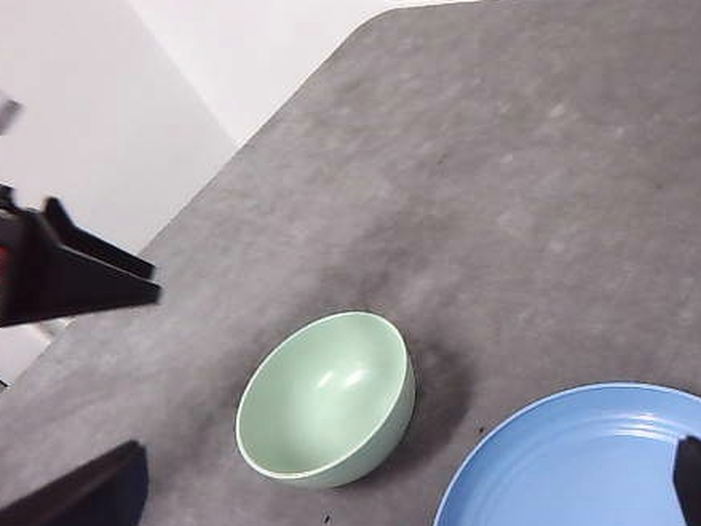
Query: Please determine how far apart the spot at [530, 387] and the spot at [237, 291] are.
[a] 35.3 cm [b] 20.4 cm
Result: a
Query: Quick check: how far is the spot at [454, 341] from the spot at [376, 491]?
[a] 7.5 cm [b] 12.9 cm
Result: b
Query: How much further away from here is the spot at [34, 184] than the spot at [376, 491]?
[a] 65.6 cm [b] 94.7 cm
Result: b
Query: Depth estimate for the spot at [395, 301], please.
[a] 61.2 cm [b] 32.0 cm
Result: a
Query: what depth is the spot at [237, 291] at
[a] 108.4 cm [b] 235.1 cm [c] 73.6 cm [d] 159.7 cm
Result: c
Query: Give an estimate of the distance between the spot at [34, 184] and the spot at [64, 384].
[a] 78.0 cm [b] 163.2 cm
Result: a
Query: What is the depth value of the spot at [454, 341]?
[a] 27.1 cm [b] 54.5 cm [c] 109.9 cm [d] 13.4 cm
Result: b
